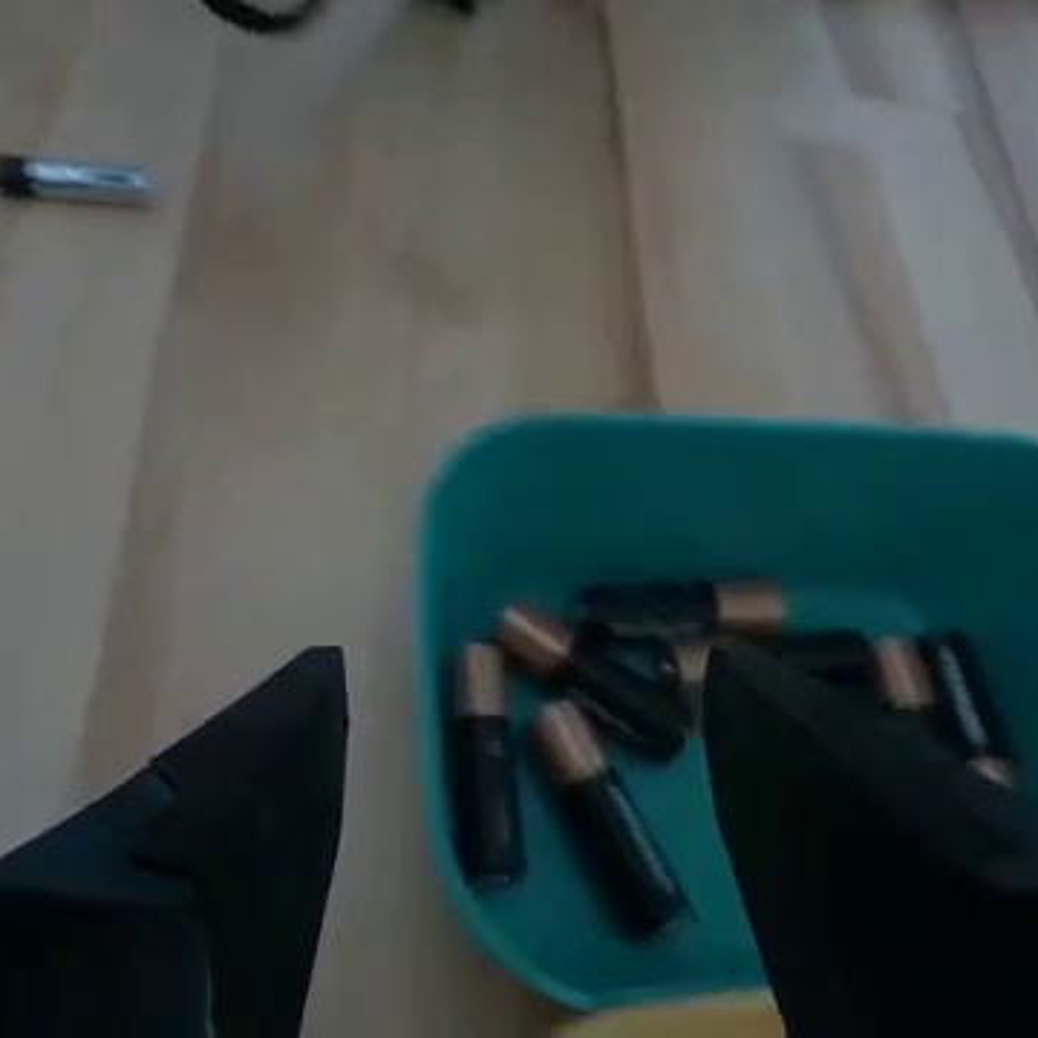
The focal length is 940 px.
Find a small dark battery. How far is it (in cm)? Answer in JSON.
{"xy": [480, 733], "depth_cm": 19.7}
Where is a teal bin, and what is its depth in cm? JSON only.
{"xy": [967, 531], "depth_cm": 21.3}
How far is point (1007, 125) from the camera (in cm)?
35.8
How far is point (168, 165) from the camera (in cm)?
28.9
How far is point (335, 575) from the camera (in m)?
0.23
